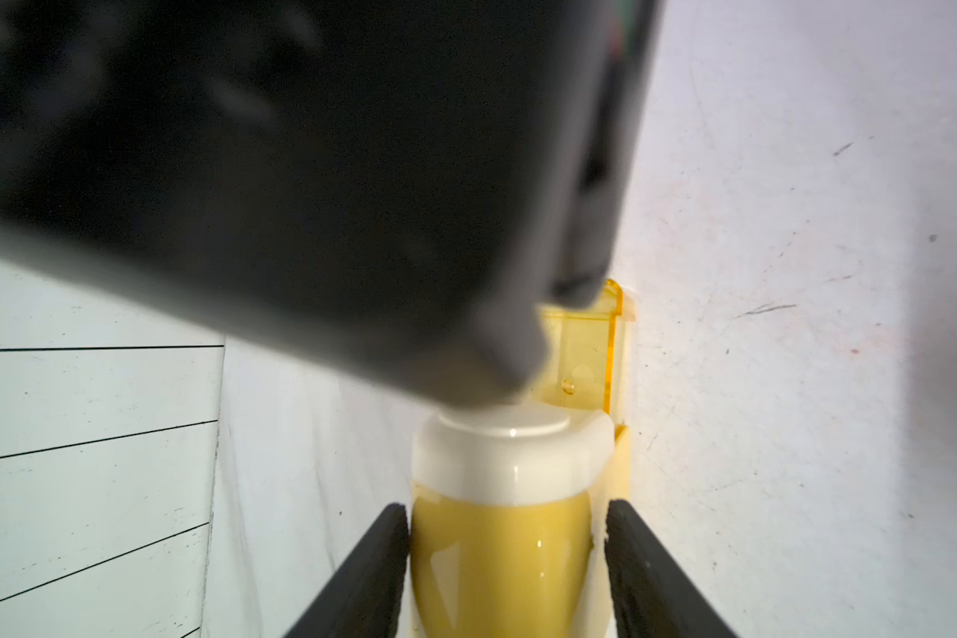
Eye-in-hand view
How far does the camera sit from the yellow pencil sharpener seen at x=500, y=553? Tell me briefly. It's 74 mm away.
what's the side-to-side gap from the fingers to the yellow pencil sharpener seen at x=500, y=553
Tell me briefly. 3 mm to the right or so.
